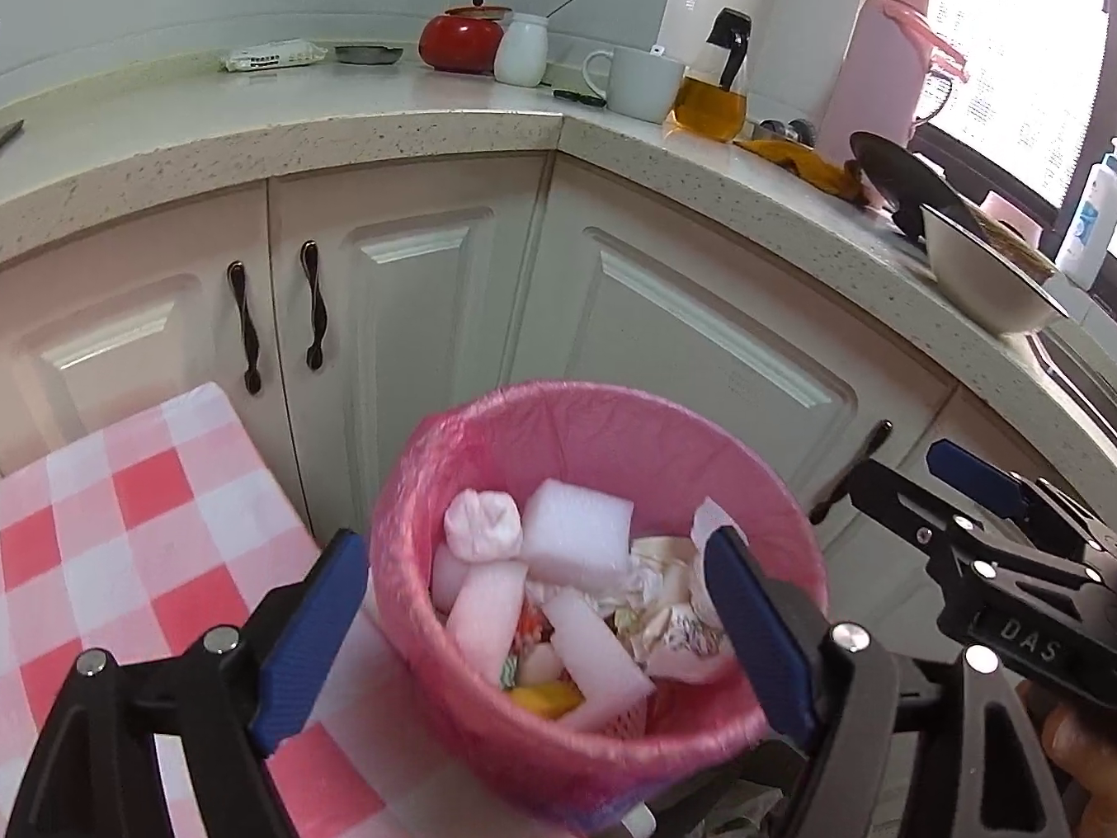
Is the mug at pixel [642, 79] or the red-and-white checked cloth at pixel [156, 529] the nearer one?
The red-and-white checked cloth.
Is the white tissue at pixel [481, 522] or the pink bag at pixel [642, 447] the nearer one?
The white tissue.
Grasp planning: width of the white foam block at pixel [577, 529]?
7 centimetres.
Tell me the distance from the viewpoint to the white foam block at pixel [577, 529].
32 centimetres.
